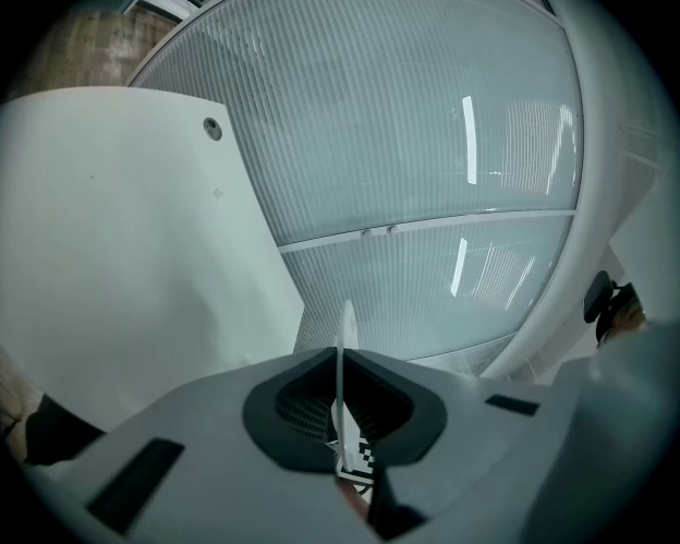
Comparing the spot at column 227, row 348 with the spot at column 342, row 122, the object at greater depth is the spot at column 342, row 122.
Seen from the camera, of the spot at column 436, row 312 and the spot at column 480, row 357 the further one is the spot at column 480, row 357.
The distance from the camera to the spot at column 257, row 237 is 0.451 meters.
